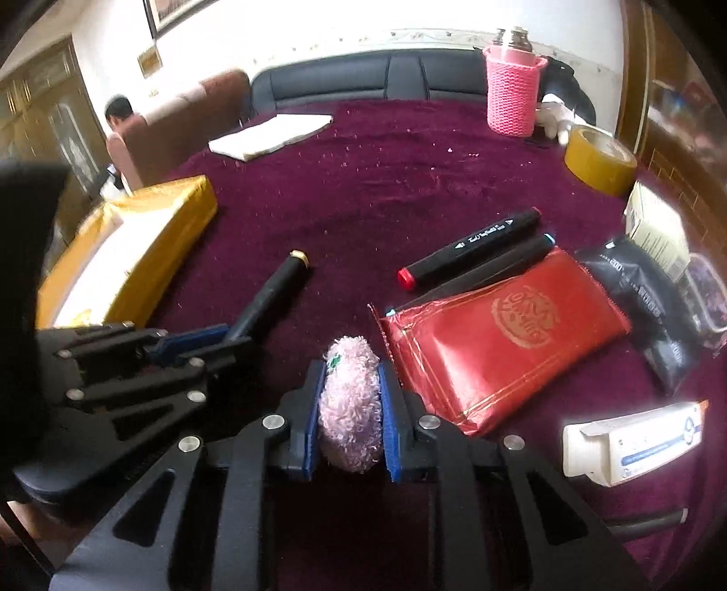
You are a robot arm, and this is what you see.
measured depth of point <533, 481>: 5 cm.
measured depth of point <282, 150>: 36 cm.
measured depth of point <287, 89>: 114 cm.
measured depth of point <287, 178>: 30 cm.
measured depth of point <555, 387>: 12 cm.
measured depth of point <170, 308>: 20 cm.
